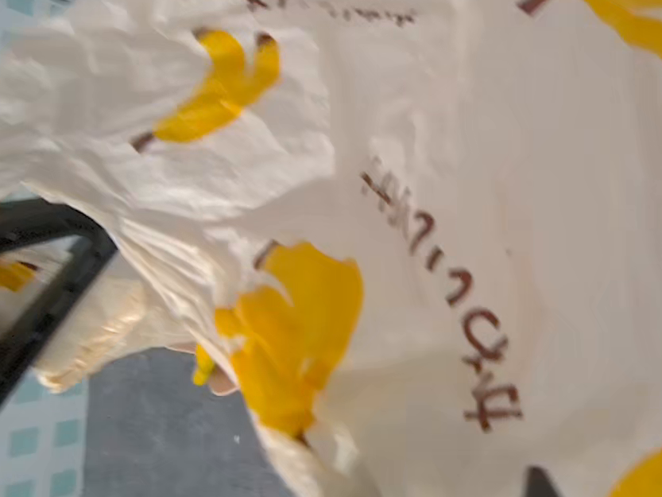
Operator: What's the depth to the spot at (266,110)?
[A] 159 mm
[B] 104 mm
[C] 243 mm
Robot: A
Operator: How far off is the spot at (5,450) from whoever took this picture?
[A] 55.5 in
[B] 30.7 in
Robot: B
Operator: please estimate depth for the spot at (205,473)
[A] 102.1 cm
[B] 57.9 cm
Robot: B
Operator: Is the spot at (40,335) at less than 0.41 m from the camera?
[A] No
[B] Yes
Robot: B
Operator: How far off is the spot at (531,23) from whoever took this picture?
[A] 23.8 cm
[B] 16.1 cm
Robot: B
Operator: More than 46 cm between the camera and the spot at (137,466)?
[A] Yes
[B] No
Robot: A
